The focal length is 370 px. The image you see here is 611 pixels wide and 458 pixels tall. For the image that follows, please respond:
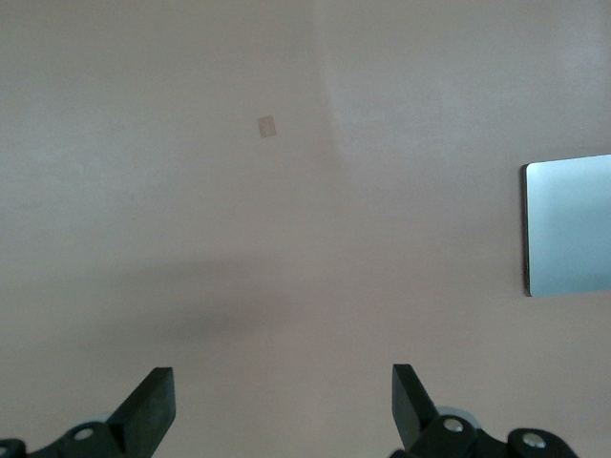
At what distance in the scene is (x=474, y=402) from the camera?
611mm

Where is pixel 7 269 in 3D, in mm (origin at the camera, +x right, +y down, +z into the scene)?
(-479, 58, 583)

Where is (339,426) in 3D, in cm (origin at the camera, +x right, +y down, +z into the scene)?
(5.2, 32.6, 61.9)

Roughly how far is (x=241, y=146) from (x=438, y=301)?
1.286 ft

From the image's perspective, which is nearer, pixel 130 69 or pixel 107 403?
pixel 130 69

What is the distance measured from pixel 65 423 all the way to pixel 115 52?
0.606 m

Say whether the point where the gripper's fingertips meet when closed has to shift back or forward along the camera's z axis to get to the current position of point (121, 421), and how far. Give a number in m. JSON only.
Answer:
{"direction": "back", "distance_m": 0.051}

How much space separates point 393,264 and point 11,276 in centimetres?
60.7

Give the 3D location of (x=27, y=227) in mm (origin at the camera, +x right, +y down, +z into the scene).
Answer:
(-440, -9, 573)

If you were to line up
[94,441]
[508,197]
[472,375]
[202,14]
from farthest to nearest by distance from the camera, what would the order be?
[472,375], [508,197], [202,14], [94,441]

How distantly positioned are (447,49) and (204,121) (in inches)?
14.60

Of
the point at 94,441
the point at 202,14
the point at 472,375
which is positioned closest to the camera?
the point at 94,441

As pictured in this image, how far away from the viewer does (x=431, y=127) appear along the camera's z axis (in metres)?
0.550

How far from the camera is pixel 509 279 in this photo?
581 millimetres

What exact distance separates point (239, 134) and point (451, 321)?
44.3cm

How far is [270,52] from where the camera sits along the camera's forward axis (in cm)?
53.5

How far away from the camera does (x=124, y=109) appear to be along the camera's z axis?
0.548 metres

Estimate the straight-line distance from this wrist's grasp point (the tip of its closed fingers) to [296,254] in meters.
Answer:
0.415

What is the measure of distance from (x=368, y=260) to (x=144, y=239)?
0.352 meters

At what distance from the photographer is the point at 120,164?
1.835ft

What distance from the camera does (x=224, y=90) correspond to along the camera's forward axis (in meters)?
0.543

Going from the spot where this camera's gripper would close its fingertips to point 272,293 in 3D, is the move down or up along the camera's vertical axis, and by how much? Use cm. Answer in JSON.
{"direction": "down", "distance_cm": 3.3}

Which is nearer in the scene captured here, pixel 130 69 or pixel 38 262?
pixel 130 69

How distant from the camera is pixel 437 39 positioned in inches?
20.95

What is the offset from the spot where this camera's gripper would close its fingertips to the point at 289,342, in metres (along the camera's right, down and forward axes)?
(-0.020, 0.114, 0.434)

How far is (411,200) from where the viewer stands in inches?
22.24

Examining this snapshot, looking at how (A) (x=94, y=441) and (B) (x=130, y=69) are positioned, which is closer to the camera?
(A) (x=94, y=441)
